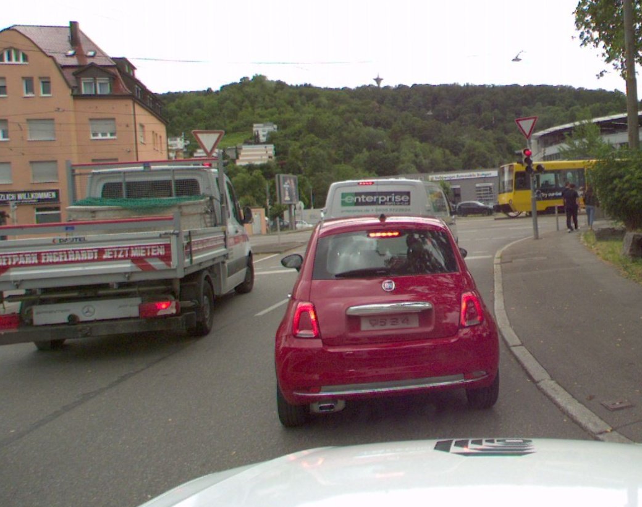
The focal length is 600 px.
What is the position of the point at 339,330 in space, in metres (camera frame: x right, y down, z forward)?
(0.17, 0.52, 4.24)

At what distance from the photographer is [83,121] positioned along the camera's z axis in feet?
170

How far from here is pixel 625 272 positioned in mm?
9377

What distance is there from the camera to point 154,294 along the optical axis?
7.58 m

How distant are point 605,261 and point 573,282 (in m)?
2.40

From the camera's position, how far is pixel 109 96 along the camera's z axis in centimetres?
5171

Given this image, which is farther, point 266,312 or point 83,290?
point 266,312

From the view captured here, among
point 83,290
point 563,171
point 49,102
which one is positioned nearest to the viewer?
point 83,290

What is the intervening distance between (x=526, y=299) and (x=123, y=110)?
48.6 m

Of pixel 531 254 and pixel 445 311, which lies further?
pixel 531 254

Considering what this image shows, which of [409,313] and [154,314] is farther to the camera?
[154,314]

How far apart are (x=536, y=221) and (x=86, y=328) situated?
2557 centimetres

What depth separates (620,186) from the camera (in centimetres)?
1604

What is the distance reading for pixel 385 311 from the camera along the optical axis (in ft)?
13.6

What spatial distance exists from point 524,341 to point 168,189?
5851mm

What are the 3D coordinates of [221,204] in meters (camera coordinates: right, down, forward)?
(-1.36, -0.74, 9.70)

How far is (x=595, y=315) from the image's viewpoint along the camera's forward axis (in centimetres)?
682

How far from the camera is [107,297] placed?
765cm

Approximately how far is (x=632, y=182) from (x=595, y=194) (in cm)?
148

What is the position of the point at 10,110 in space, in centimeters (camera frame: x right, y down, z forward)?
(-2193, -1069, 5138)

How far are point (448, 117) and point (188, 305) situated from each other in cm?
3073

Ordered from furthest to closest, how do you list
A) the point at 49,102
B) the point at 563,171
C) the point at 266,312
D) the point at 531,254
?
the point at 49,102, the point at 563,171, the point at 531,254, the point at 266,312

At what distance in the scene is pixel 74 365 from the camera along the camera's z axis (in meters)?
7.18
